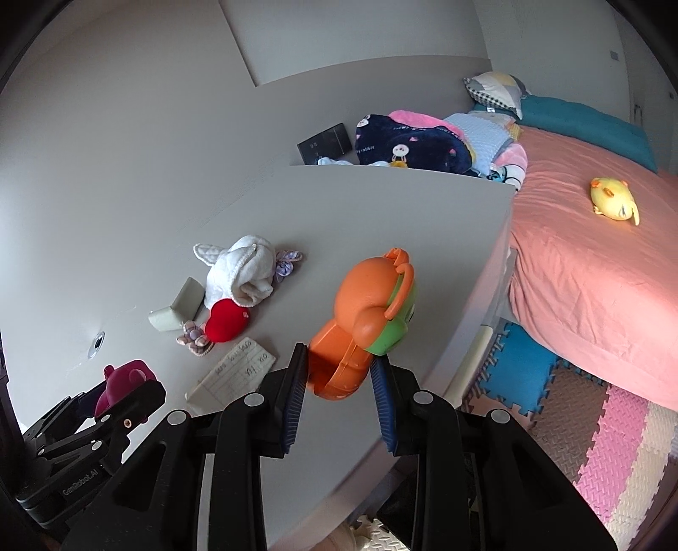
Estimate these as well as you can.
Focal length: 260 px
How much distance separates the camera from the point at x=369, y=254? Give it in cm.
25.8 cm.

Is the point at x=292, y=137 less than 100 cm from the camera? True or false?
True.

I need to know which of the orange toy near x=364, y=321 and the point at x=285, y=331 is farther from the camera.
The point at x=285, y=331.

Can you see whether the point at x=533, y=137 or the point at x=291, y=340 is farther from the camera?
The point at x=533, y=137.

Distance from the point at x=368, y=346 to the orange toy near x=364, y=321? Give it in cm.
1.0 cm.

Tell me how far into the scene the point at x=355, y=235 sits, measured from the camera. Give it in cm.
28.8 cm.

